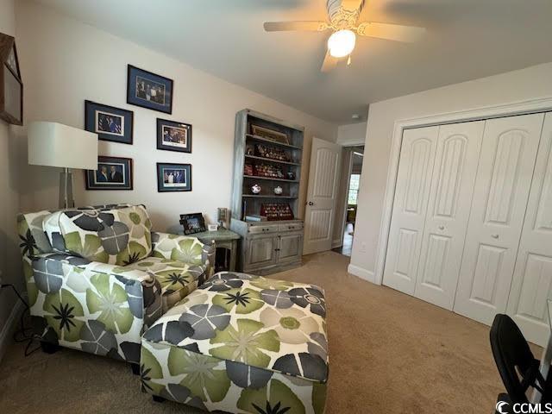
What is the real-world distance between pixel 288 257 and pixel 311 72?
2.22 meters

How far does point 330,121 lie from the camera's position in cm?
385

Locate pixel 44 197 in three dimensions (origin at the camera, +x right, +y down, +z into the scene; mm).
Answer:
(-1880, -74, 1775)

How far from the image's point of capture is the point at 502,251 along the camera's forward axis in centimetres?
204

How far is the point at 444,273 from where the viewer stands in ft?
7.76

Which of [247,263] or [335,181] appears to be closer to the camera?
[247,263]

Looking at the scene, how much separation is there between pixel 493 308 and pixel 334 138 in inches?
124

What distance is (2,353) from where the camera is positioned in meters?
1.29

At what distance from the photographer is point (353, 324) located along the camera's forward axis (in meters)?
1.94

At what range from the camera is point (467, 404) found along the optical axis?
1.28 m

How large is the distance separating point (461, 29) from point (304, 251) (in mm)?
3076

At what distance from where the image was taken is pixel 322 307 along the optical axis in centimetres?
135

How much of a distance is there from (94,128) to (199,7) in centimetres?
132

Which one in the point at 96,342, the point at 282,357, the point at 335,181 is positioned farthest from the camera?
the point at 335,181

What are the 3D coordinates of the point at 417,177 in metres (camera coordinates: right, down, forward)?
(1.65, -0.35, 2.55)

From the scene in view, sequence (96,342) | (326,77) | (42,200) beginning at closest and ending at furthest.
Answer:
(96,342) < (42,200) < (326,77)

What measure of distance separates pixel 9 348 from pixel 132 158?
5.20 feet

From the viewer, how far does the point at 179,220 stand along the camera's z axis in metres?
2.48

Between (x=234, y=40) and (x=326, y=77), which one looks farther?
(x=326, y=77)

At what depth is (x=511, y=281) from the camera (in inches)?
78.9

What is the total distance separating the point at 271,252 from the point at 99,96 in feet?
7.64

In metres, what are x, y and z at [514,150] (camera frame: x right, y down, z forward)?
(2.16, -0.51, 1.98)
